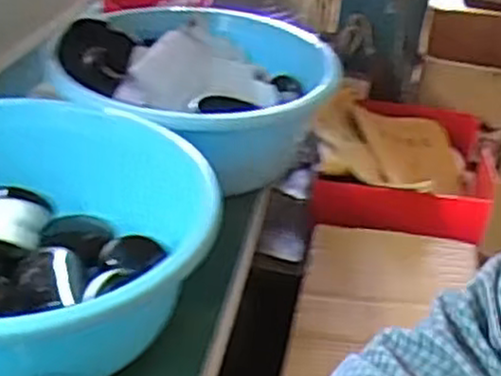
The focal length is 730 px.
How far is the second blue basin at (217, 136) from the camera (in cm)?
93.6
